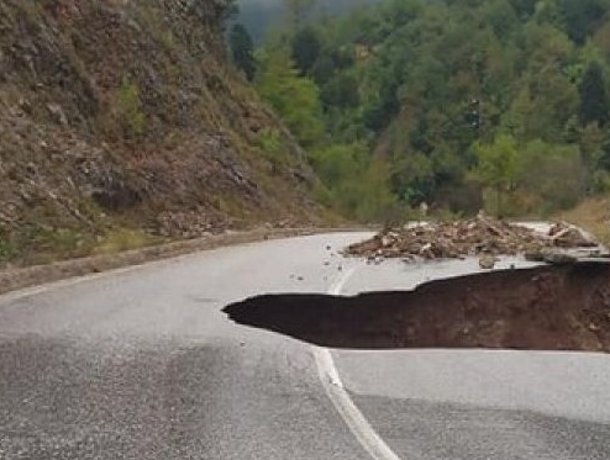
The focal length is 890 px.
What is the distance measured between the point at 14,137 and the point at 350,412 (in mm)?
17248

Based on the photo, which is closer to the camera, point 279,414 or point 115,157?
point 279,414

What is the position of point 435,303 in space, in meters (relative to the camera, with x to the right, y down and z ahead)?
(2.09, 1.19, 14.43)

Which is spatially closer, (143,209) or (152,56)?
(143,209)

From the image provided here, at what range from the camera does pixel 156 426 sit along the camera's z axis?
6.15m

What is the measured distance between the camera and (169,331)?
10076mm

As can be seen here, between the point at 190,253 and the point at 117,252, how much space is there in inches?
144

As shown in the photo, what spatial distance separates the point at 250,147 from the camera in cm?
4264

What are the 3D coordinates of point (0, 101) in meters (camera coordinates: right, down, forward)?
(-7.95, -3.35, 23.21)

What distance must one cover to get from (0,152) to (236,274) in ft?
24.5

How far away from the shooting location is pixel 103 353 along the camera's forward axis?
8.46 meters

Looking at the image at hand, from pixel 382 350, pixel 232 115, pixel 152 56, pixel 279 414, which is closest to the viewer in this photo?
pixel 279 414

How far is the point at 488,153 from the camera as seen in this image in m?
65.2

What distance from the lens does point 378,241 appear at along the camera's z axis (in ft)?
72.1

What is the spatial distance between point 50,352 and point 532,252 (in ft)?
41.9

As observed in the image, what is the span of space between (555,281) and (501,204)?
48.9 metres

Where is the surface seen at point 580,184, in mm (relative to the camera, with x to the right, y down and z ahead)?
(22024, -3650, 71748)

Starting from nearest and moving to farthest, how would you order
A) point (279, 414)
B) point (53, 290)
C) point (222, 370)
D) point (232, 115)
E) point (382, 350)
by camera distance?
point (279, 414) < point (222, 370) < point (382, 350) < point (53, 290) < point (232, 115)

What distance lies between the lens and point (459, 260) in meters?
18.6

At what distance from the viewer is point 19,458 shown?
526 centimetres

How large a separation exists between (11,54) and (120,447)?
22.0m

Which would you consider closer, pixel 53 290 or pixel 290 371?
pixel 290 371

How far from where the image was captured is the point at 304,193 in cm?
4483
